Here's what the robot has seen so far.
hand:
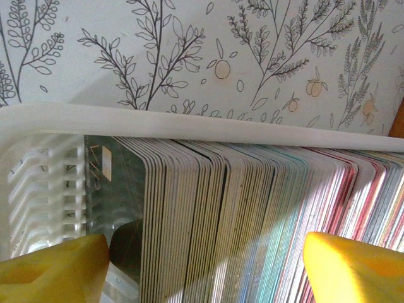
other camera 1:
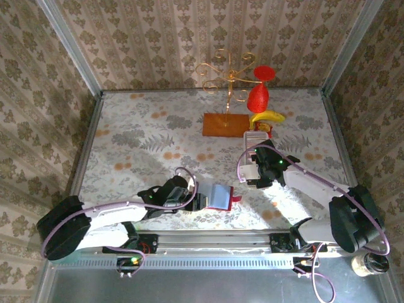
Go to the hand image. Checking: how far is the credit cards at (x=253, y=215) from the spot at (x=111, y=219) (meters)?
In the real scene, the credit cards at (x=253, y=215) and the spot at (x=111, y=219) are separated by 0.05m, point to point.

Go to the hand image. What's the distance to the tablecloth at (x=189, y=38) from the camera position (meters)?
From the lens, the tablecloth at (x=189, y=38) is about 0.11m away.

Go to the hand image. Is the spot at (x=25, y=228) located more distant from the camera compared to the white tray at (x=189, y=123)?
yes

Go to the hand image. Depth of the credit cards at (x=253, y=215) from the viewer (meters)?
The range from the camera to the credit cards at (x=253, y=215) is 0.08m.

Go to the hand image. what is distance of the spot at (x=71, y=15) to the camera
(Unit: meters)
Along the camera's viewing axis, the spot at (x=71, y=15) is 0.09m out.

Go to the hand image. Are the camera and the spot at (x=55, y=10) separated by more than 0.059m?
yes

